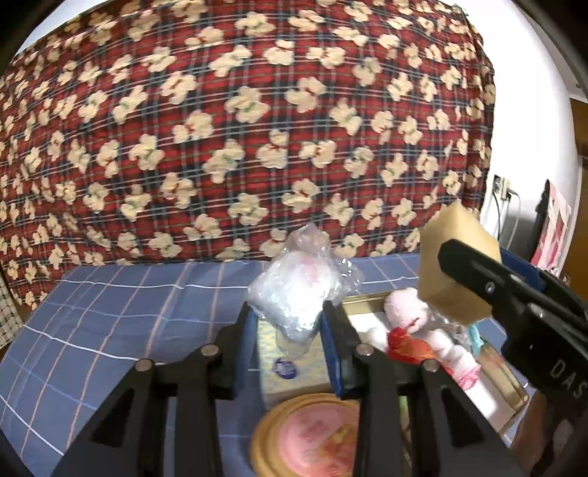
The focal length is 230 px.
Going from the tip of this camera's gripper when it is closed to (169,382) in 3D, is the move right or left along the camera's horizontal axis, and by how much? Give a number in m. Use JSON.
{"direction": "left", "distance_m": 0.040}

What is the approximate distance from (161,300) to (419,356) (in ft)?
1.30

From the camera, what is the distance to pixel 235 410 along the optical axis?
0.648ft

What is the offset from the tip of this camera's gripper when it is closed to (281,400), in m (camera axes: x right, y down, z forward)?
(-0.006, 0.111, 0.054)

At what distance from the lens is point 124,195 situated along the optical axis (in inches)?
14.10

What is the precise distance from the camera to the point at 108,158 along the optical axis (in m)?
0.31

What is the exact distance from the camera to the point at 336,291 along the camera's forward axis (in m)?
0.12

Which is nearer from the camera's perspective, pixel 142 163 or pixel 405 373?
pixel 405 373

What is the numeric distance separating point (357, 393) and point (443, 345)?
0.24m

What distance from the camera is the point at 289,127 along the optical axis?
0.37m

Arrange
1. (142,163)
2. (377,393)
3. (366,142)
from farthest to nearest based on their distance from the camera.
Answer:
(366,142) → (142,163) → (377,393)

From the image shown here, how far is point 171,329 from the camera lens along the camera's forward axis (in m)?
0.29

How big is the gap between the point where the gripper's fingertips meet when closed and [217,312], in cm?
25.1

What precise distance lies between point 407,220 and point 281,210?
0.33 m

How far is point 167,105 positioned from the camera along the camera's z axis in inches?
11.79

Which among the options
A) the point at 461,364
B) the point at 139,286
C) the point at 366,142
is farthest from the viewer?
the point at 366,142

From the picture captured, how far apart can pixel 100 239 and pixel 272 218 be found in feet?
1.38

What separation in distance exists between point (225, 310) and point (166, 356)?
0.419 ft

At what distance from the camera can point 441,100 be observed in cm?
37.8

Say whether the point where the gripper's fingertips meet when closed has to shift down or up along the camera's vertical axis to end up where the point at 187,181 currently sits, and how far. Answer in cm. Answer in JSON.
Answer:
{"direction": "up", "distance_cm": 16.5}

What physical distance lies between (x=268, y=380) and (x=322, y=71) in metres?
0.49

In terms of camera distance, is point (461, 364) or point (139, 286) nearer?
point (461, 364)

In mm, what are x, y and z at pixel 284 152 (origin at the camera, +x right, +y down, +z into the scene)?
(-5, -184, 392)

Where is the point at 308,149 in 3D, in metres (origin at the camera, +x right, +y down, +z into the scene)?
(0.041, -0.194, 0.399)

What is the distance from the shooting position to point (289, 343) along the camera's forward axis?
0.11 metres

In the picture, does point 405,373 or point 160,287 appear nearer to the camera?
point 405,373

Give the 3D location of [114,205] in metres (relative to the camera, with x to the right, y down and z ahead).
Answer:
(-0.361, -0.096, 0.361)
